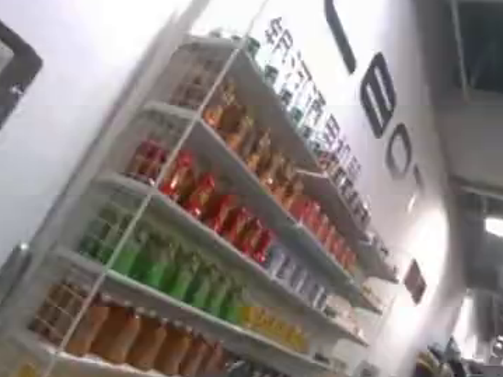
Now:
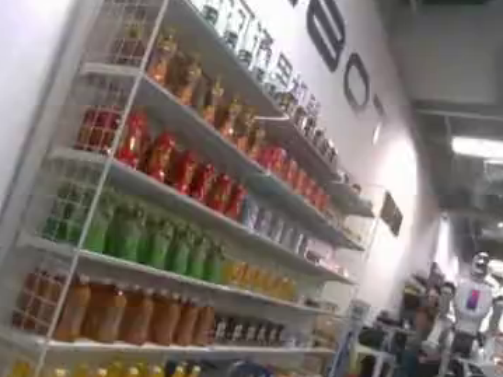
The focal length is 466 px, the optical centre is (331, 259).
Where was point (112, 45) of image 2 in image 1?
[177, 89]
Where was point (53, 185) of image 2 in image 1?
[97, 205]
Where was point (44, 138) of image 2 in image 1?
[97, 161]
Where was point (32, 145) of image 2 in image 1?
[86, 166]
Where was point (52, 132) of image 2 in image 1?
[106, 157]
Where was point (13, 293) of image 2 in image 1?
[37, 300]
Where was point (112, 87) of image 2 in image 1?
[169, 125]
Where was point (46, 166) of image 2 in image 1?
[94, 187]
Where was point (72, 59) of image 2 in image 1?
[138, 96]
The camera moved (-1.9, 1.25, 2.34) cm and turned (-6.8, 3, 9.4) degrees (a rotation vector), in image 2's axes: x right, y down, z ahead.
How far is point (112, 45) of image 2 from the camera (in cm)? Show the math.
Match in image 1: (177, 89)
Lens distortion: small
With the camera's turn undone = (177, 89) rotated by (6.8, -3, -9.4) degrees = (108, 51)
Shift in y = 51 - 45 = 6 px, too small to triangulate
Depth by eye ≈ 154.7 cm
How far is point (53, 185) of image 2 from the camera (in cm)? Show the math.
Match in image 1: (97, 205)
Lens distortion: small
With the camera's turn undone = (97, 205) rotated by (6.8, -3, -9.4) degrees = (51, 189)
Shift in y = 189 - 185 = 4 px, too small to triangulate
Depth by eye ≈ 147.5 cm
